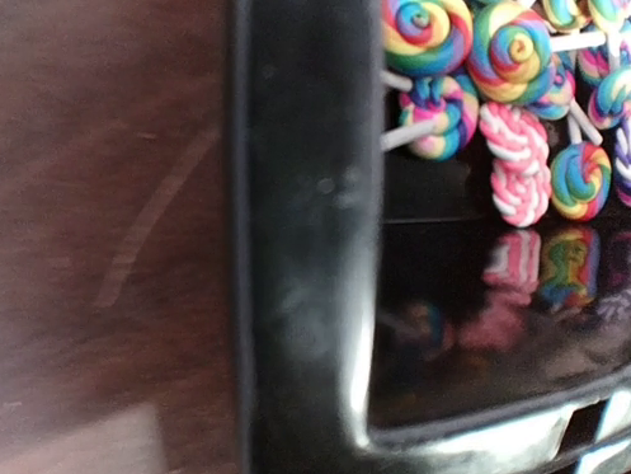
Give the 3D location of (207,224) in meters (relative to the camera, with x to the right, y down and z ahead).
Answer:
(-0.025, -0.003, 0.097)

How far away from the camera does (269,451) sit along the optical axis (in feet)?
0.134

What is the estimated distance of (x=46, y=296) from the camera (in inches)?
3.24

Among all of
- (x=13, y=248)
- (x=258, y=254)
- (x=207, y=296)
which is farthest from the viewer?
(x=207, y=296)

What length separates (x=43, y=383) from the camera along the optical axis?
0.085 m

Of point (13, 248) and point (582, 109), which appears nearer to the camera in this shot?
point (13, 248)

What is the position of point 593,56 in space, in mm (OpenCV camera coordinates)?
(78, -50, 95)

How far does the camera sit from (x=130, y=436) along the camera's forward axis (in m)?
0.098

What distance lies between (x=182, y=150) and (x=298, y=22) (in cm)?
6.3

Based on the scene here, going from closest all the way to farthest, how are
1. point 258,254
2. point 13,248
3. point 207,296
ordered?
point 258,254, point 13,248, point 207,296

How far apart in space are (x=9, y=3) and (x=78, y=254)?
0.192 ft

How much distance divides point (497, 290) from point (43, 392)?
0.105 metres

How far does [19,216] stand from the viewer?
7.6cm

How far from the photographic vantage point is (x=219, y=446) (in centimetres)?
11.2

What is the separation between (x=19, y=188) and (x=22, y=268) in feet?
0.058

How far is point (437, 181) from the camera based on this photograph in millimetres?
110

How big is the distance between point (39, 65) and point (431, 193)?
0.100m

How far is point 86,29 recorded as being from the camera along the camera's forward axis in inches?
2.94

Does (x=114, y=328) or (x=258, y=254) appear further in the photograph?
(x=114, y=328)

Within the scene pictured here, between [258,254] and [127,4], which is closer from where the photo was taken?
[258,254]

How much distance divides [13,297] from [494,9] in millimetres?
129

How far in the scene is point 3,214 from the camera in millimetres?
74

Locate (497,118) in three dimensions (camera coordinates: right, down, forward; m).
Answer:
(0.046, -0.029, 0.098)
